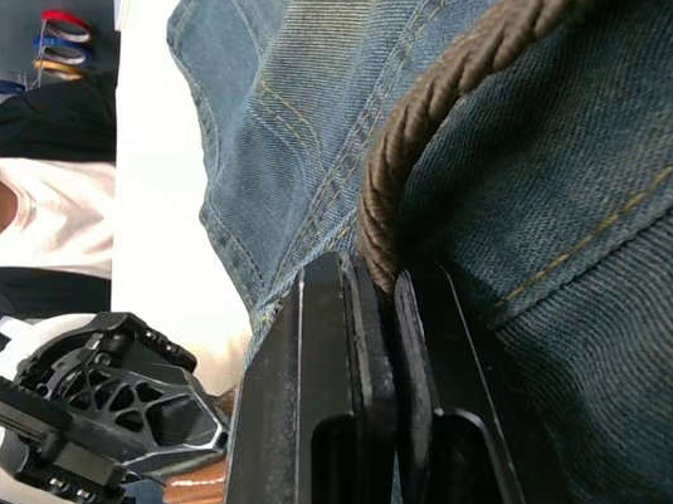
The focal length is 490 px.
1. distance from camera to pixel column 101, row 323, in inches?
Maybe 7.5 inches.
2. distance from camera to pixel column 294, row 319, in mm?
About 70 millimeters.
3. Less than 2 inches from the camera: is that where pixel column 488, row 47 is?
Nope.
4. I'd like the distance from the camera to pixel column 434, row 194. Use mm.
Close to 93 millimeters.
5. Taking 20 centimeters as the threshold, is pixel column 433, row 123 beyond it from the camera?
Nope.
